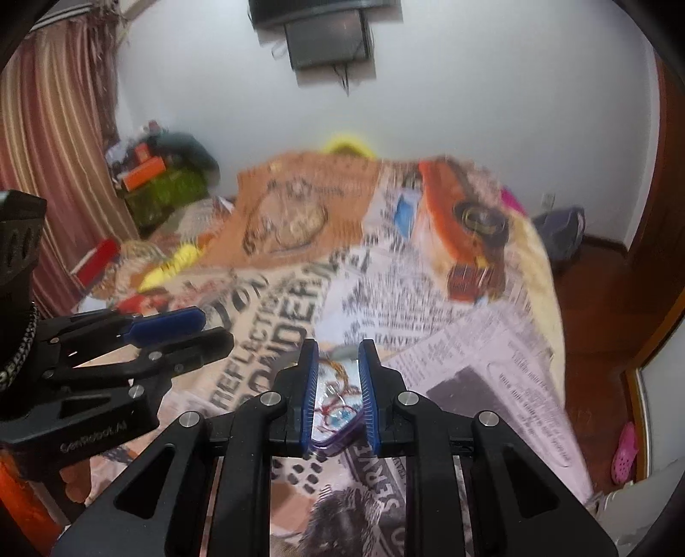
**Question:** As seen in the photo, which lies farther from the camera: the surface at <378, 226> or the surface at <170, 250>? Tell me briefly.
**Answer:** Farther: the surface at <170, 250>

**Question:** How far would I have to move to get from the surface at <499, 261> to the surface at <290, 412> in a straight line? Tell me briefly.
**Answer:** Around 0.543 m.

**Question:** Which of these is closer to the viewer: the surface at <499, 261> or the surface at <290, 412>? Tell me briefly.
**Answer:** Closer: the surface at <290, 412>

